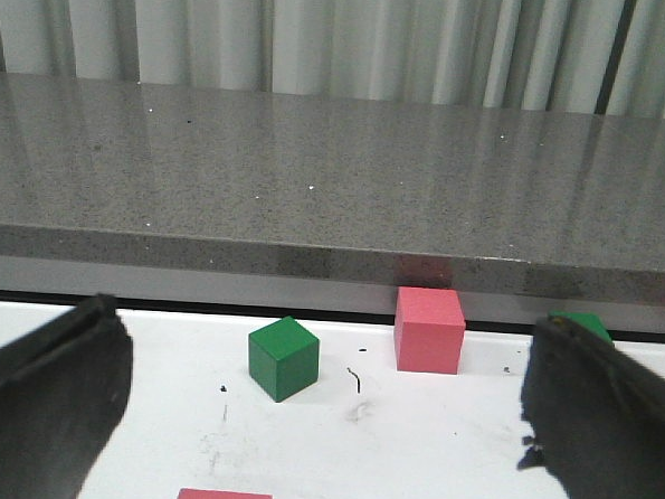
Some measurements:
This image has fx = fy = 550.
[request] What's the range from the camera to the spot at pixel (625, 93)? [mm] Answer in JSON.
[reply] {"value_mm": 1073}
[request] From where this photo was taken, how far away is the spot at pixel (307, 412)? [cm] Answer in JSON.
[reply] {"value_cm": 50.1}
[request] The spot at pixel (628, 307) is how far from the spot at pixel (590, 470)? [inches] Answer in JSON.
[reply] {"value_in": 22.4}
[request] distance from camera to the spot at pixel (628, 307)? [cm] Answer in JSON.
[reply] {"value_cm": 58.2}
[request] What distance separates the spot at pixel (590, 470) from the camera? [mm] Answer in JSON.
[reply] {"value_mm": 84}
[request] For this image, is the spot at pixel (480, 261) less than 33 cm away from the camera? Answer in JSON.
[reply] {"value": false}
